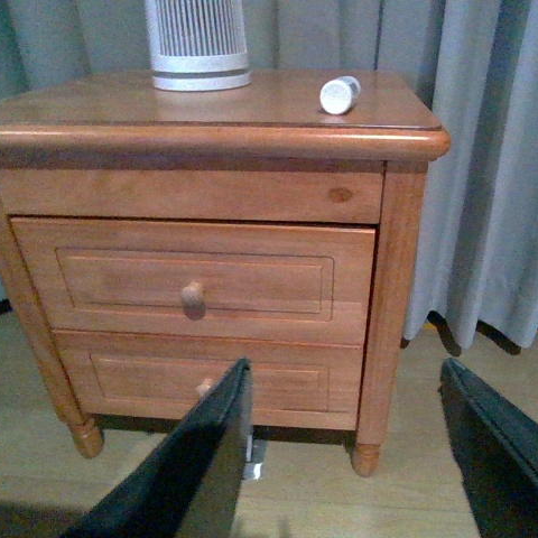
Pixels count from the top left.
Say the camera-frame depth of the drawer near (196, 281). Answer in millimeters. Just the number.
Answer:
490
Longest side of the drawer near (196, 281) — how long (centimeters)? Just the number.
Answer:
38.2
